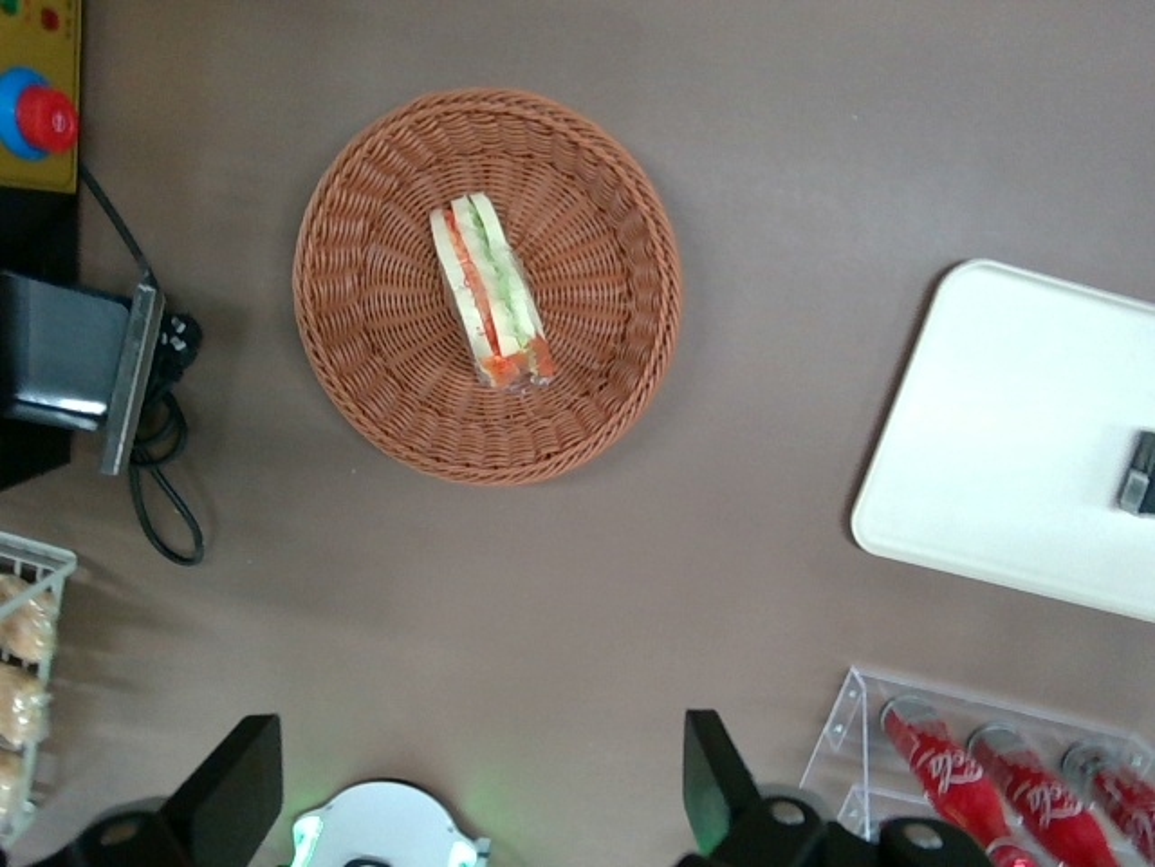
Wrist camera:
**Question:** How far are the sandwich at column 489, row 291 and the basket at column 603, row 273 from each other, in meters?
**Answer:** 0.12m

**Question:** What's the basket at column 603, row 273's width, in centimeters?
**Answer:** 29cm

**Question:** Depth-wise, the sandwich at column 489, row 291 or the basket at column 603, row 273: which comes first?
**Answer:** the sandwich

